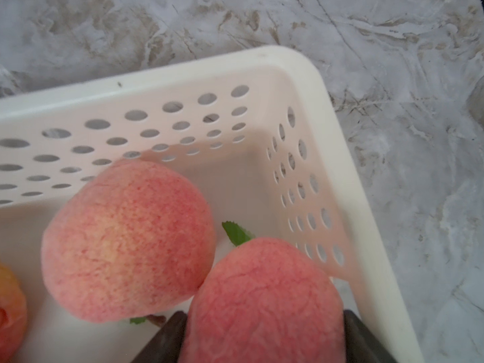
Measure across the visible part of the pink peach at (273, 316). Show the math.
Physical size ≈ 5.5 cm
Opposite edges: (188, 316), (343, 316)
Size in the image = 343 - 188 = 155 px
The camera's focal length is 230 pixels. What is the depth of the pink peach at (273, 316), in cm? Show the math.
Depth = focal length · physical size / size in the image = 230 · 5.5 / 155 = 8.2 cm
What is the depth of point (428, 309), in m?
0.170
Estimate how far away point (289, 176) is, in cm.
12.7
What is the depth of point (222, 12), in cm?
18.3
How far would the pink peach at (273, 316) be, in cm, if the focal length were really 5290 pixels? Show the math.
Depth = focal length · physical size / size in the image = 5290 · 5.5 / 155 = 187.7 cm
